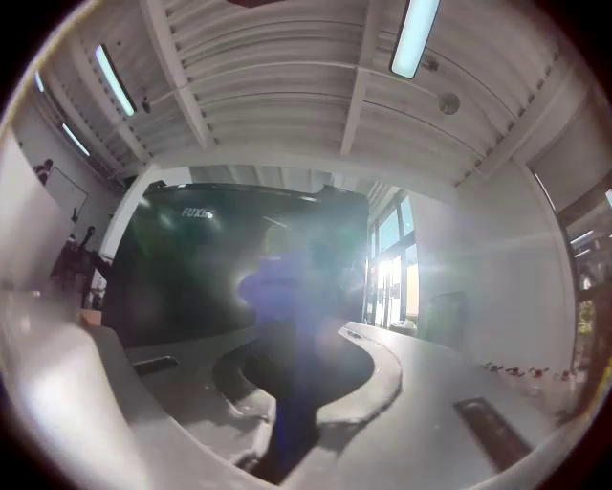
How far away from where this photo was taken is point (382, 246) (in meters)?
5.04

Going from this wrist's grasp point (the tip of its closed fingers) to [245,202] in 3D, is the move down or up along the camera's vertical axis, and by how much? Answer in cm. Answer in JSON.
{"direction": "up", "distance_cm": 10.1}

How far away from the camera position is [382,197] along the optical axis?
491.1 centimetres

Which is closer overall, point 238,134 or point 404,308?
point 238,134

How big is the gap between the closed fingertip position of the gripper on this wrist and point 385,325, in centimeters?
491.6

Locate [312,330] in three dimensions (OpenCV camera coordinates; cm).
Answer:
(0.1, 5.2, 8.2)

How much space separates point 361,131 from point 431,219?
214.3 centimetres

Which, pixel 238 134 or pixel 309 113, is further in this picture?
pixel 238 134

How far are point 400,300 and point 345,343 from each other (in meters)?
4.31

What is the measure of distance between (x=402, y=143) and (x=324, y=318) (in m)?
2.15

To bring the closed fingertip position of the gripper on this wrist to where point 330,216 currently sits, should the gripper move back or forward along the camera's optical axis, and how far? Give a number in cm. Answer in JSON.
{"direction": "forward", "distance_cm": 4.0}

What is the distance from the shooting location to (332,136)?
59.71 inches

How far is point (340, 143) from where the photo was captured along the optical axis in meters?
1.59

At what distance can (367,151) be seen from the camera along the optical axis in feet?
5.30

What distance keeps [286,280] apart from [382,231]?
231.59 inches

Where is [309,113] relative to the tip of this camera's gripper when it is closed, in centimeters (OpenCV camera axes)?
(-1.2, -155.0, 118.1)

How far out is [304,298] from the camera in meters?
0.09

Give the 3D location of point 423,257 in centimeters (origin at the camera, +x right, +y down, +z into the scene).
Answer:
(225.6, 22.7, 248.9)

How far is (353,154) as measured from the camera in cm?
160.2

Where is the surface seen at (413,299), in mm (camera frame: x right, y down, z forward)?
(2436, 1246, 2915)

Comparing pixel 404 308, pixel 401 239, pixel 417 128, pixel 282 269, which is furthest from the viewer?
pixel 401 239

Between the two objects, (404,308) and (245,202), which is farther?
(404,308)

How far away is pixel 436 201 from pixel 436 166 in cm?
98.1

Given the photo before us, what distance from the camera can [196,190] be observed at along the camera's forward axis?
6.33 inches

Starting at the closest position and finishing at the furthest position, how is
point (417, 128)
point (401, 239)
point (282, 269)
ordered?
point (282, 269), point (417, 128), point (401, 239)

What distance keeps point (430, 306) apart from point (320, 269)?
301.3 centimetres

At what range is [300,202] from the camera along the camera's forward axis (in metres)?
0.15
